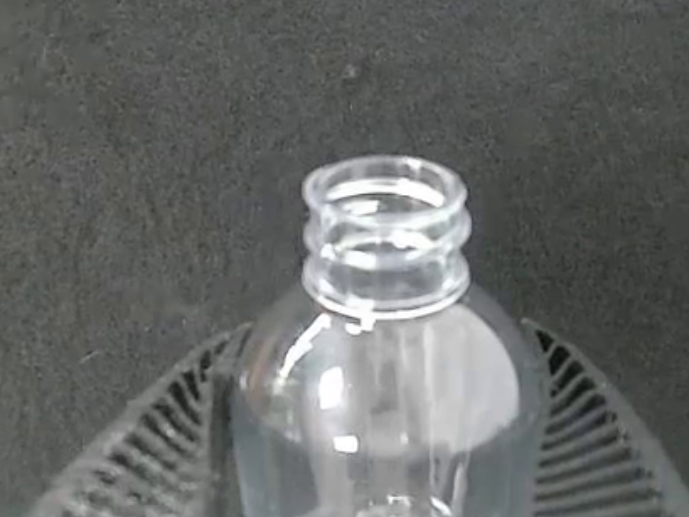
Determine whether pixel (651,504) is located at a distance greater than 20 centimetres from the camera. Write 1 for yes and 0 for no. 0
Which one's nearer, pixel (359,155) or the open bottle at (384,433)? The open bottle at (384,433).
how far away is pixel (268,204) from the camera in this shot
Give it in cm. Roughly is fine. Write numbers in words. Twenty-three centimetres.
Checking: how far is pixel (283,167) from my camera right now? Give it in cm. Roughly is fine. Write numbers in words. Twenty-three centimetres.
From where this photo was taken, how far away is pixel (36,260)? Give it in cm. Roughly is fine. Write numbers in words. Twenty-three centimetres.
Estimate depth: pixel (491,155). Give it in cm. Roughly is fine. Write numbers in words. Twenty-three centimetres.
